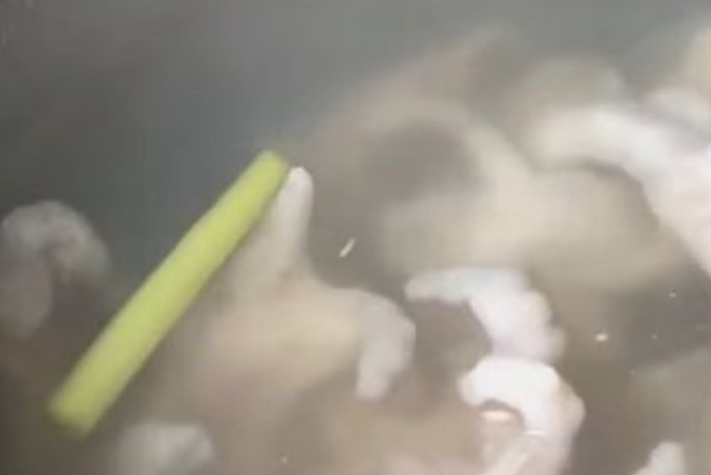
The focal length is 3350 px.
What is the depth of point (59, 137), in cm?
64.4
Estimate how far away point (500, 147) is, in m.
0.662
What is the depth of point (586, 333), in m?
0.628
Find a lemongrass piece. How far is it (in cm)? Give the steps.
Pixel: (166, 298)
Edges: (61, 423), (281, 159)
Span in pixels = √((281 - 61)² + (423 - 159)²) = 344 px
Real span ≈ 6.3 cm
Distance = focal length × real span / span in pixels = 3350 × 6.3 / 344 = 61.4 cm
